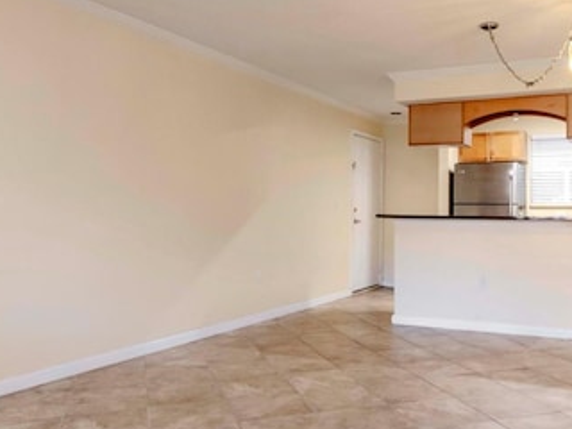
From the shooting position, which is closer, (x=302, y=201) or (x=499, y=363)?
(x=499, y=363)

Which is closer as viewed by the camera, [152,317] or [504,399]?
[504,399]

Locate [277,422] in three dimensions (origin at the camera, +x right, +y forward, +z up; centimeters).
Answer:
(-3, 275, -100)

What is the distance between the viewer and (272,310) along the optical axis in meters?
5.46

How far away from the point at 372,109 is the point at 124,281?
4095 millimetres

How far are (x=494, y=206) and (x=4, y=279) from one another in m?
5.45

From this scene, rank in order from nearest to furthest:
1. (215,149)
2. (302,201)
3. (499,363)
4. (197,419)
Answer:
(197,419)
(499,363)
(215,149)
(302,201)

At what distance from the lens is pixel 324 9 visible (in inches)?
142

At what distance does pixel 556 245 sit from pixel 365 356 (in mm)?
1927

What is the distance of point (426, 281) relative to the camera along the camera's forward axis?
514cm

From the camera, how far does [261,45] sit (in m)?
4.42

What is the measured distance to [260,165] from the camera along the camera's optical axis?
5266 mm

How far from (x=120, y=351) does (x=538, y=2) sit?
3.44 metres

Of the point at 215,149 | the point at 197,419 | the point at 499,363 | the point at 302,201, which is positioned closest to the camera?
the point at 197,419

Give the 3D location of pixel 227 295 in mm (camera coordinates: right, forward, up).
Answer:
(-481, 4871, -687)

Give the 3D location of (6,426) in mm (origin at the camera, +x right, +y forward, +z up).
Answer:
(-1304, 2759, -993)

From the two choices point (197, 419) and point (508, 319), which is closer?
point (197, 419)

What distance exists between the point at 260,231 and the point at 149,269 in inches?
53.9

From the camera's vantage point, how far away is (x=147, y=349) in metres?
4.09

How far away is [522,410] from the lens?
9.38 ft

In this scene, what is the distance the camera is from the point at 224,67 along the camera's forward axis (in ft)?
15.7

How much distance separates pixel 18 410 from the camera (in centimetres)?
298

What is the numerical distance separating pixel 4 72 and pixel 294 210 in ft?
10.2
